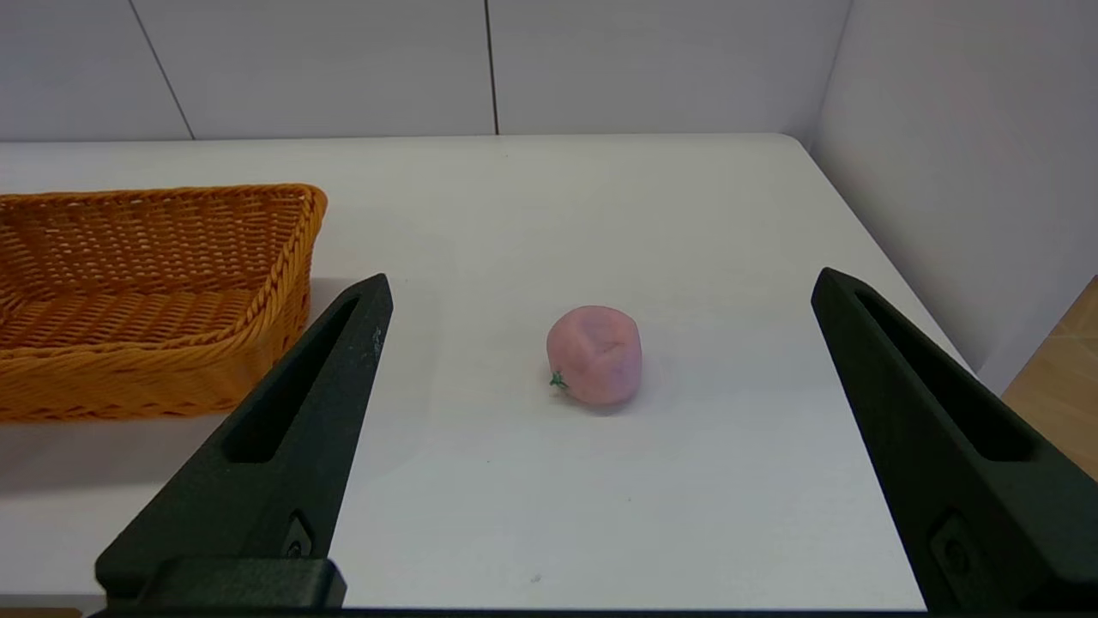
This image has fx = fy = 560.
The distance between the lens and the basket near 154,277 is 49.8 cm.
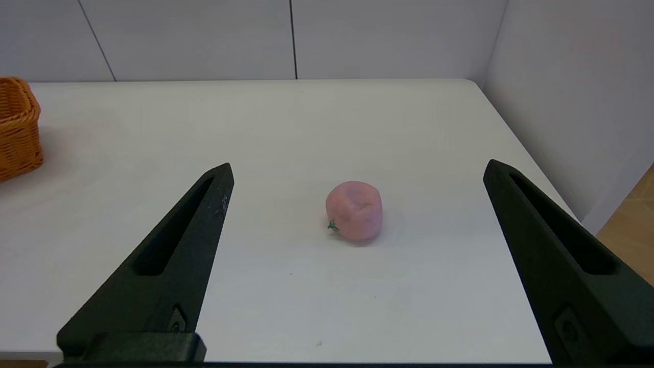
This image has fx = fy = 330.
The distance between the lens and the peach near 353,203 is 37.3 cm.
